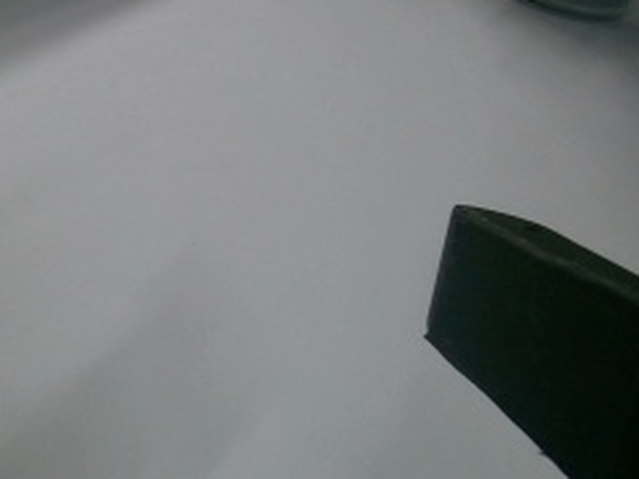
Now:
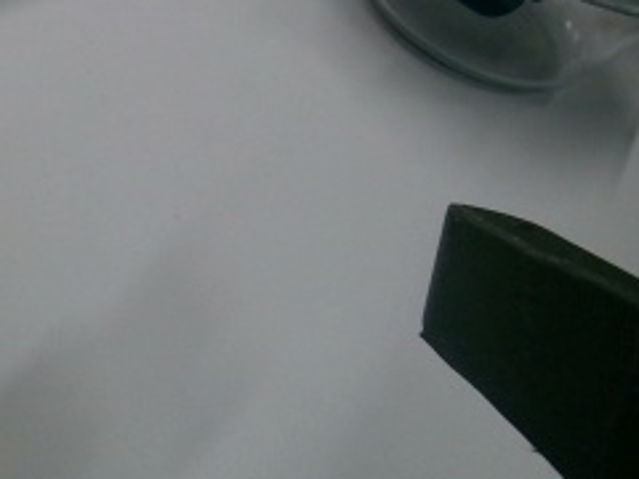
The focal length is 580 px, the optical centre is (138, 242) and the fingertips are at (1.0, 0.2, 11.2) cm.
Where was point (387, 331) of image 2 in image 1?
[408, 346]
